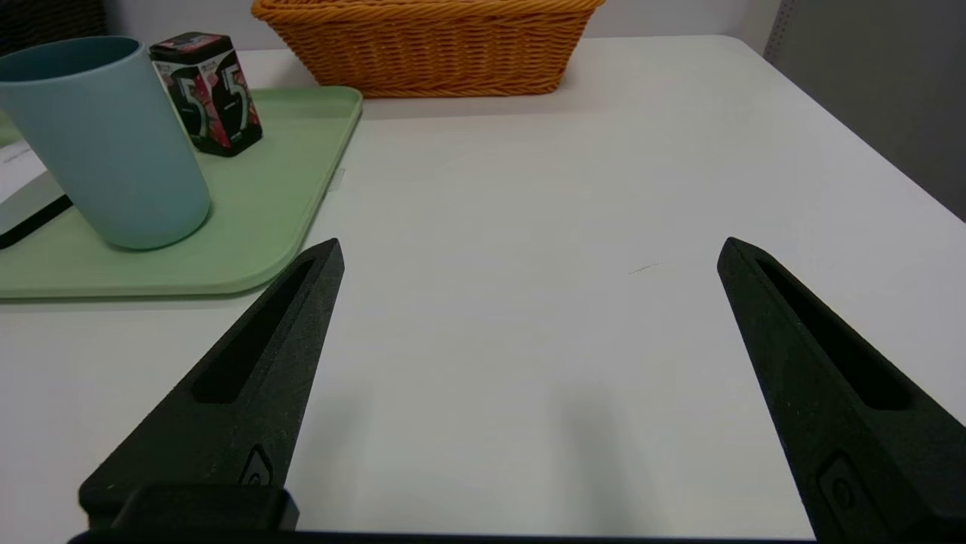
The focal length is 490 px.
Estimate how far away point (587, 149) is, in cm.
37.6
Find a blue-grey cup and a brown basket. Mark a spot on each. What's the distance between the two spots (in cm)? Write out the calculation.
Blue-grey cup: pixel (85, 104), depth ≈ 23.2 cm
Brown basket: pixel (394, 47), depth ≈ 41.6 cm
Gap in the image plane ≈ 15.9 cm
Depth gap = 41.6 − 23.2 = 18.4 cm
Total distance = √(gap in the image plane² + depth gap²) = √(15.9² + 18.4²) = 24.3 cm
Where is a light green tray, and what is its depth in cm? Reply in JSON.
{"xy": [62, 263], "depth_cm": 29.1}
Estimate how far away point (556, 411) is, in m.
0.21
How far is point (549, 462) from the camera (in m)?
0.19
